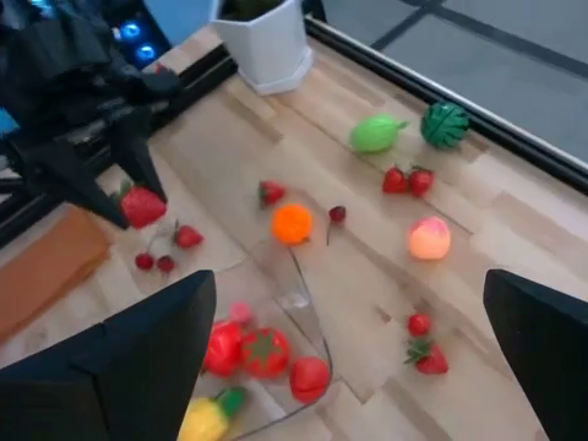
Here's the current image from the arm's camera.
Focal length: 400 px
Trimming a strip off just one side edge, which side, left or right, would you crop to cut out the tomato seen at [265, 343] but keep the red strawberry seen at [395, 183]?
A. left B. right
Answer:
A. left
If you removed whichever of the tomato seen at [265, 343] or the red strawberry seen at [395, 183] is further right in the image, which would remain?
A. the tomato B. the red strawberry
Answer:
A. the tomato
